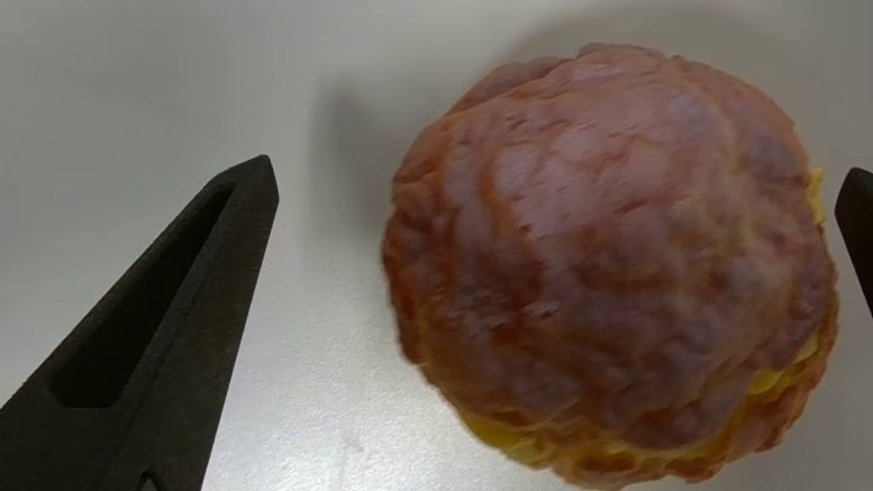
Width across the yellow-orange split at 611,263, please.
6.5 cm.

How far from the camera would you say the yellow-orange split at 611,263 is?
9.4 cm.

